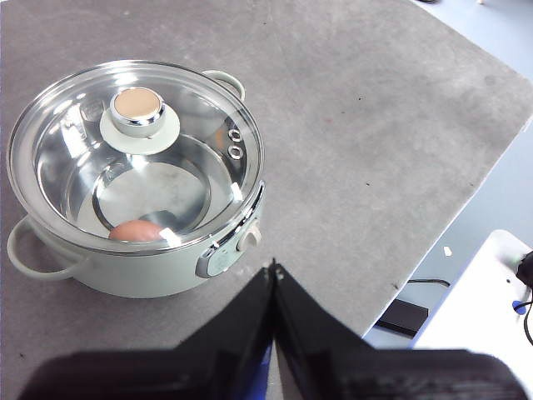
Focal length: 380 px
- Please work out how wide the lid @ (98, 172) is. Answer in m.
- Approximately 0.242 m.
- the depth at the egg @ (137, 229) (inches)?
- Approximately 13.7 in.
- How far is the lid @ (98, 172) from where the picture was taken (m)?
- Approximately 0.434 m.
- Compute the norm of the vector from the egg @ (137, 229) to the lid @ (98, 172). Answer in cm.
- Approximately 12.7 cm.
